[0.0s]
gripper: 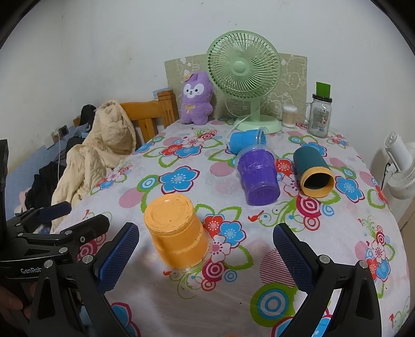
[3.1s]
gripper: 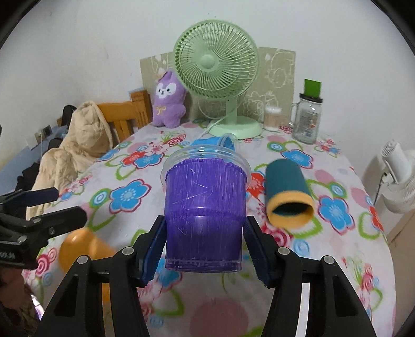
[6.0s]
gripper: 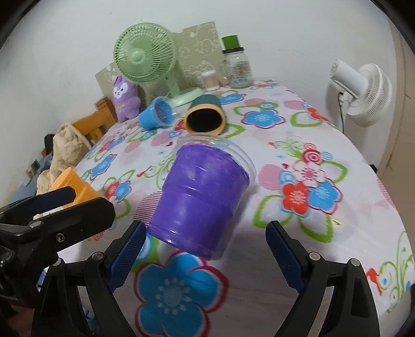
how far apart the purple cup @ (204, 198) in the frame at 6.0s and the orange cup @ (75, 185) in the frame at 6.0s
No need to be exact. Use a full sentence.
The straight-line distance between the purple cup @ (204, 198) in the frame at 6.0s and the orange cup @ (75, 185) in the frame at 6.0s is 0.19 m.

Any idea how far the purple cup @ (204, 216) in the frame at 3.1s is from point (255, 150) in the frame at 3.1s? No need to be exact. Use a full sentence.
Measured in 3D, the distance from the purple cup @ (204, 216) in the frame at 3.1s to point (255, 150) in the frame at 3.1s is 0.32 m.

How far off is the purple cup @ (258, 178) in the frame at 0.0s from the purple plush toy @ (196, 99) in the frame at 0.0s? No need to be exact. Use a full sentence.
The direct distance between the purple plush toy @ (196, 99) in the frame at 0.0s and the purple cup @ (258, 178) in the frame at 0.0s works out to 0.46 m.

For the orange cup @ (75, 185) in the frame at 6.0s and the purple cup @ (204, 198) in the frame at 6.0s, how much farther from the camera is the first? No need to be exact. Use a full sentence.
The additional distance from the camera to the orange cup @ (75, 185) in the frame at 6.0s, beyond the purple cup @ (204, 198) in the frame at 6.0s, is 0.07 m.

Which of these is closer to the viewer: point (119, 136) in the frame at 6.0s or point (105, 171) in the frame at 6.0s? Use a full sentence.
Of point (119, 136) in the frame at 6.0s and point (105, 171) in the frame at 6.0s, the camera is closer to point (105, 171) in the frame at 6.0s.

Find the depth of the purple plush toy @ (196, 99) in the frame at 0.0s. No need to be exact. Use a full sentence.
From the lens, the purple plush toy @ (196, 99) in the frame at 0.0s is about 0.58 m away.

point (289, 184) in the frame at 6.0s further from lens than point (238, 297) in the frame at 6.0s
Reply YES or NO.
YES.

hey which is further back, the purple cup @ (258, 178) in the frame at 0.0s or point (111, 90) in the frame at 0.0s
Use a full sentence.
Of the purple cup @ (258, 178) in the frame at 0.0s and point (111, 90) in the frame at 0.0s, the camera is farther from point (111, 90) in the frame at 0.0s.

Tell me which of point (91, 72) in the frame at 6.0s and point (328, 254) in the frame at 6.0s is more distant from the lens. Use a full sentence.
Of point (91, 72) in the frame at 6.0s and point (328, 254) in the frame at 6.0s, the more remote from the camera is point (91, 72) in the frame at 6.0s.

